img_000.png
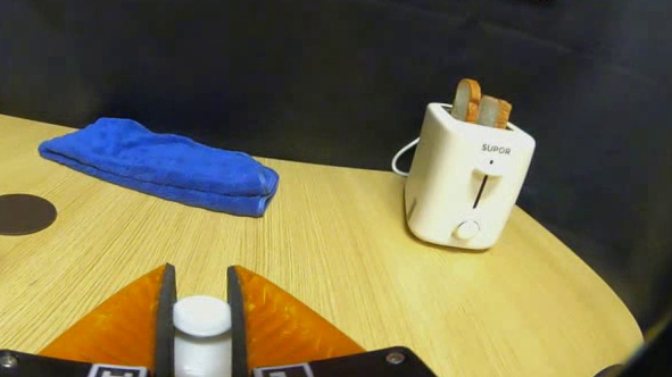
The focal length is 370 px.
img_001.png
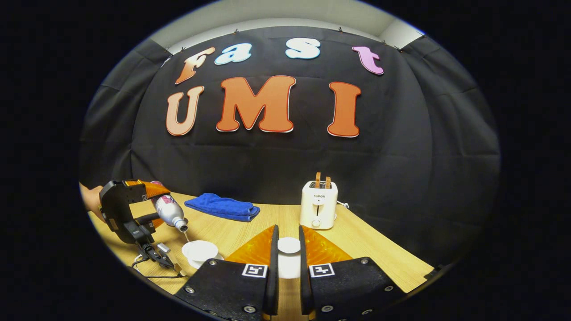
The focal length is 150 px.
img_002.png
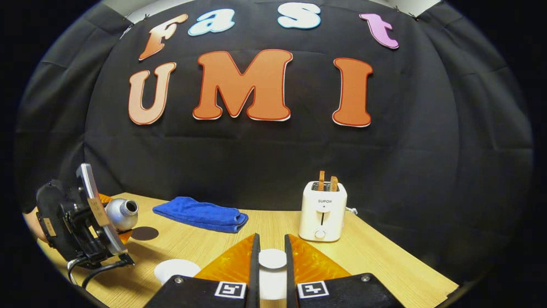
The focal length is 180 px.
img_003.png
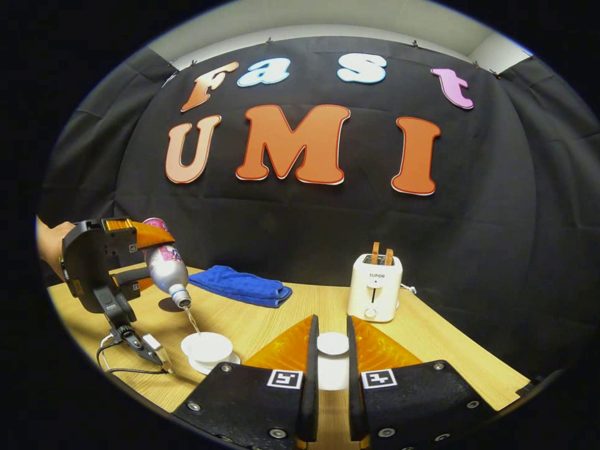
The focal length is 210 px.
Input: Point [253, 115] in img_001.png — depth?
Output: Approx. 0.615m.
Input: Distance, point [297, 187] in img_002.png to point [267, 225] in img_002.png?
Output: Approx. 0.205m.
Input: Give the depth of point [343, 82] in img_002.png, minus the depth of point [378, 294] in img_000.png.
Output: 0.202m.
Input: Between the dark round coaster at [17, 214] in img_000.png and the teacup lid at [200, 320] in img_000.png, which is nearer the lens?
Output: The teacup lid.
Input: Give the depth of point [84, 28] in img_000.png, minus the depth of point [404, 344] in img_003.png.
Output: 0.147m.
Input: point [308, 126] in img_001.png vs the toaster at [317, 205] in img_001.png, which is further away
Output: Point [308, 126] in img_001.png.
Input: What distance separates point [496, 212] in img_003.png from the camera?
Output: Approx. 0.441m.
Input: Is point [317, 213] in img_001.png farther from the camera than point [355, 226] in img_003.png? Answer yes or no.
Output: No.
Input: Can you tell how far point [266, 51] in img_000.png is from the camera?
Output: Approx. 0.522m.
